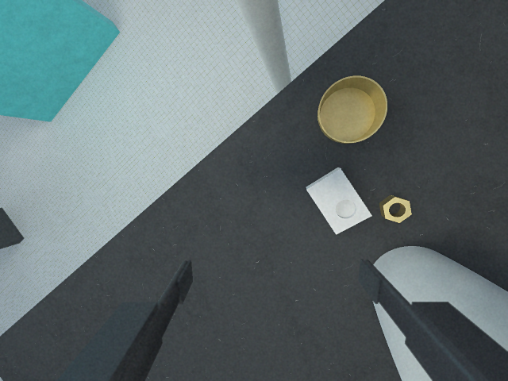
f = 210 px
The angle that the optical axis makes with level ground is 74°.
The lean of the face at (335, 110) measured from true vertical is 90°.
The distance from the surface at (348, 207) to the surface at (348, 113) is 132 mm.
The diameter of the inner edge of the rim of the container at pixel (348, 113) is 77 mm.
